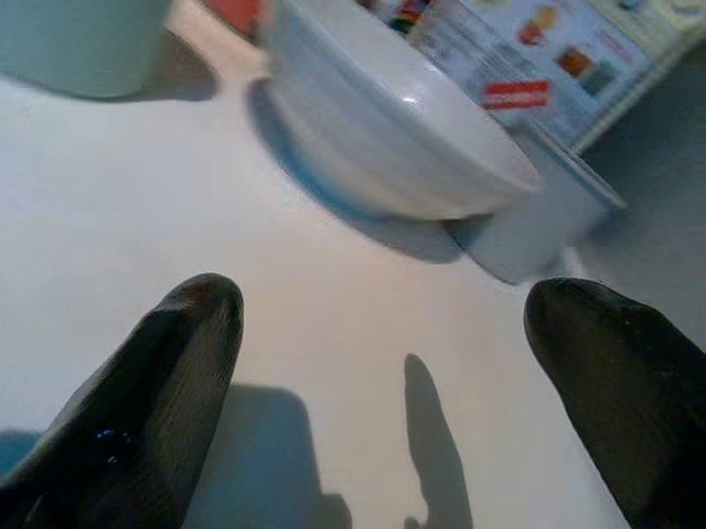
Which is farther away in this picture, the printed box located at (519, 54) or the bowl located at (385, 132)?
printed box
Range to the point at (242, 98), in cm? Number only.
23.6
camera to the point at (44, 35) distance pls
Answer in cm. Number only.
13.3
